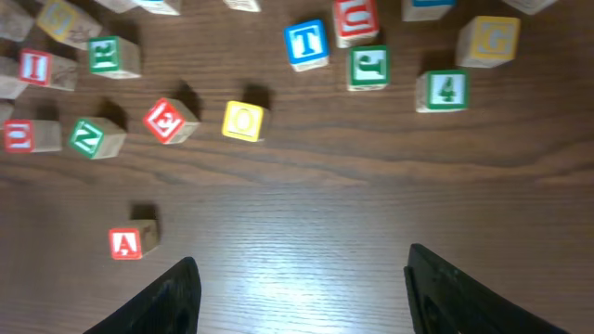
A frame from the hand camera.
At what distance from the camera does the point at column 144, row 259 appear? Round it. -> 0.31 m.
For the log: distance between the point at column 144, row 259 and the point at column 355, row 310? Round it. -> 0.22 m.
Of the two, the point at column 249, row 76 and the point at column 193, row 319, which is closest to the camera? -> The point at column 193, row 319.
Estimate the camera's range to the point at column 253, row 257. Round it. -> 0.30 m.
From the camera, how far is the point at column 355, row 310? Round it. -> 0.29 m.
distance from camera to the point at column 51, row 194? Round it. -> 0.32 m.
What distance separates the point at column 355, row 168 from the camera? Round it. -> 0.28 m.
